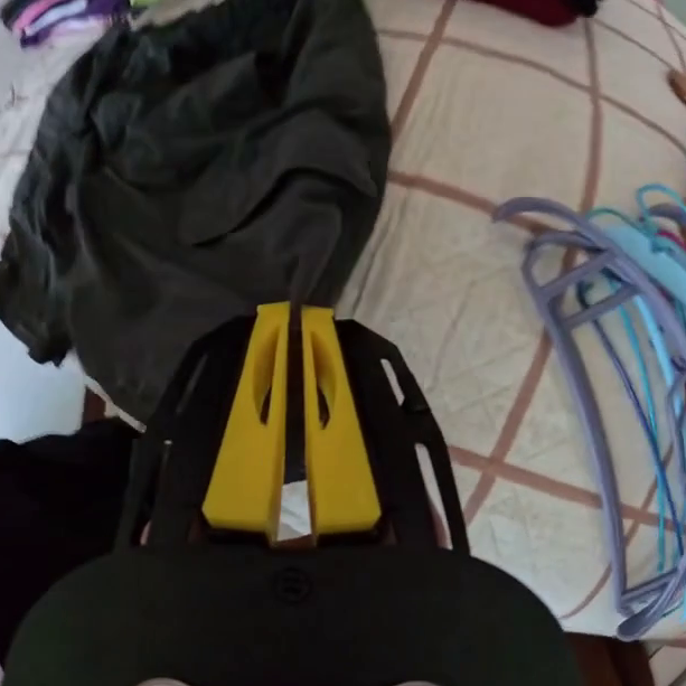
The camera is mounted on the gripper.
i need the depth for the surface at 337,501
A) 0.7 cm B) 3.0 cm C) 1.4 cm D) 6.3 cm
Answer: D
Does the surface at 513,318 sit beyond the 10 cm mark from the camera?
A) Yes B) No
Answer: A
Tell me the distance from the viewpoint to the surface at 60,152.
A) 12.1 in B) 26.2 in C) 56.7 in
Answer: A
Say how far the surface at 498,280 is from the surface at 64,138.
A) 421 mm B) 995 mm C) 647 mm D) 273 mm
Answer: C
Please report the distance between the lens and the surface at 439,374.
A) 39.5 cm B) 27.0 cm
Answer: B
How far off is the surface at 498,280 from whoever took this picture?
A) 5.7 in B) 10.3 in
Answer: B
